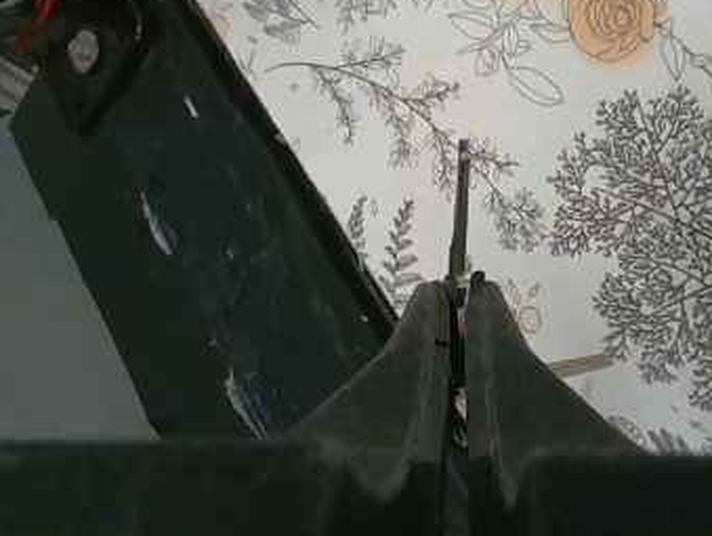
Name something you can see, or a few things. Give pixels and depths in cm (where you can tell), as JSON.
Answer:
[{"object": "black rail", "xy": [175, 209], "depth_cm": 34.9}, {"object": "key", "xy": [461, 209]}]

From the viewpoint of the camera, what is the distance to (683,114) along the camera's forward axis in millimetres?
204

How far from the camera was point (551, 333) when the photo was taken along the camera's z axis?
0.234 metres

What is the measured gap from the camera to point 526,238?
0.238m

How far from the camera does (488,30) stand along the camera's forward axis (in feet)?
0.800

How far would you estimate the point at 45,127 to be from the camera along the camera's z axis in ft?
1.353

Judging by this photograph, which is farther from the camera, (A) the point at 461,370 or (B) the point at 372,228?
(B) the point at 372,228

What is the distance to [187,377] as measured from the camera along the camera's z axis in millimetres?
342

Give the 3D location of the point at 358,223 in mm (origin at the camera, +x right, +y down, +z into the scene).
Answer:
(1, -15, 280)

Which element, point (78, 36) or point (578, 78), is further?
point (78, 36)

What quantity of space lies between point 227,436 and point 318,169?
109 mm

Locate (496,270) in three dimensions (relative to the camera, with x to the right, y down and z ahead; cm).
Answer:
(4.2, 0.1, 24.5)

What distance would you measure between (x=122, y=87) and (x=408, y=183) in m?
0.166

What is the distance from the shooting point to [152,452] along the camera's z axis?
0.037 meters

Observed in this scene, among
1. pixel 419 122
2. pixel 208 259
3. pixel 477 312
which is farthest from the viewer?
pixel 208 259

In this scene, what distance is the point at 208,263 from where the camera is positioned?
0.335 metres

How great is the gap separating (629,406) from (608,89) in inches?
3.41

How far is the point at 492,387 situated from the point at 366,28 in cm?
20.4
